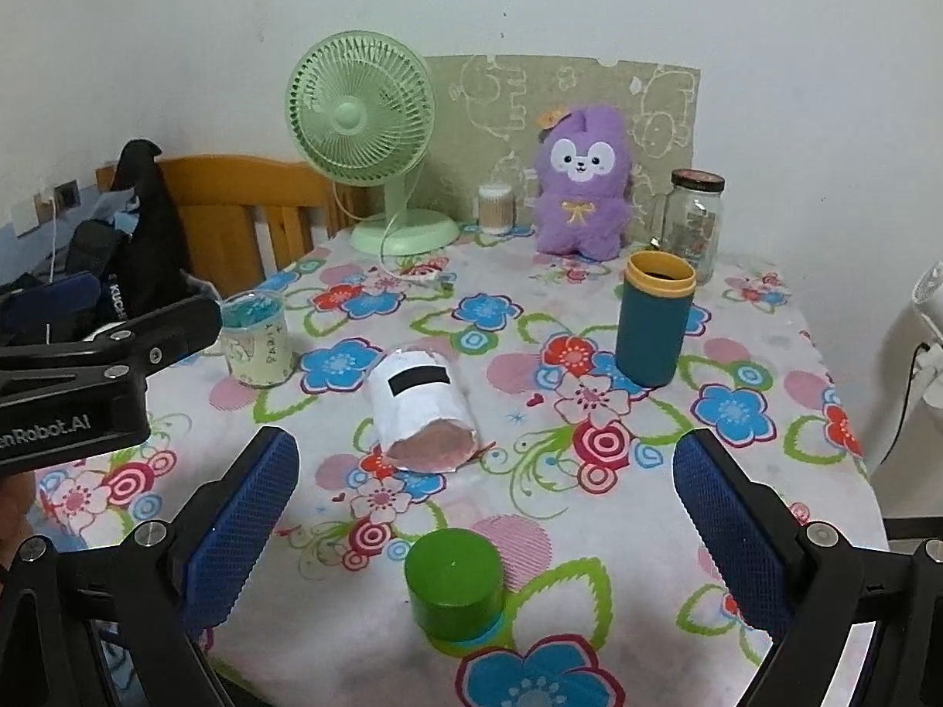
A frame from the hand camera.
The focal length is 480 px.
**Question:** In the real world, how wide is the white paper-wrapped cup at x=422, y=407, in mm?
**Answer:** 67

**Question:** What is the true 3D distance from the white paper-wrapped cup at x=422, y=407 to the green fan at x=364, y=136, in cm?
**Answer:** 41.3

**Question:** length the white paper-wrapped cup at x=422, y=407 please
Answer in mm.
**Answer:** 94

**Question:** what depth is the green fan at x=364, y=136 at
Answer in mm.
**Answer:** 580

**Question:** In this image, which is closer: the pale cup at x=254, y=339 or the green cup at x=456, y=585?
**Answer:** green cup

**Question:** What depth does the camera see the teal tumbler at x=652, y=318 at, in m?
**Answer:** 0.378

